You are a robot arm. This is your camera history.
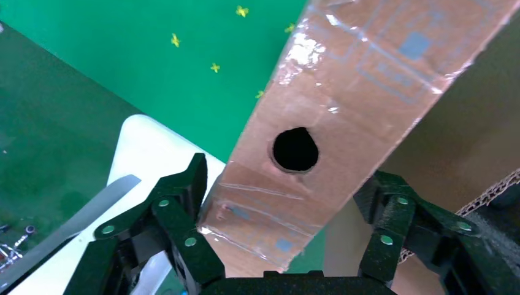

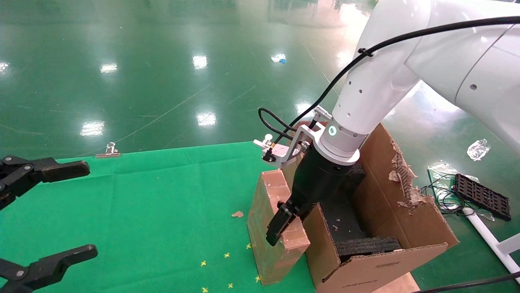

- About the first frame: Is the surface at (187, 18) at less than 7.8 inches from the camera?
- no
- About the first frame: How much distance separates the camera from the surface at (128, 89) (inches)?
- 15.5 inches
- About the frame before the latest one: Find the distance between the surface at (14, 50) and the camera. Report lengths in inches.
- 16.4 inches
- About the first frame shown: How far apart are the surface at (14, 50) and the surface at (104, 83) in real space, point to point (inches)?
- 6.4 inches
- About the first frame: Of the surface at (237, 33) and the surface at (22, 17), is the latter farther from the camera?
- yes
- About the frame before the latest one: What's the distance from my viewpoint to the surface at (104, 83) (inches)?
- 15.8 inches
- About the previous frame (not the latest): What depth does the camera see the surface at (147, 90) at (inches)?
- 15.1 inches
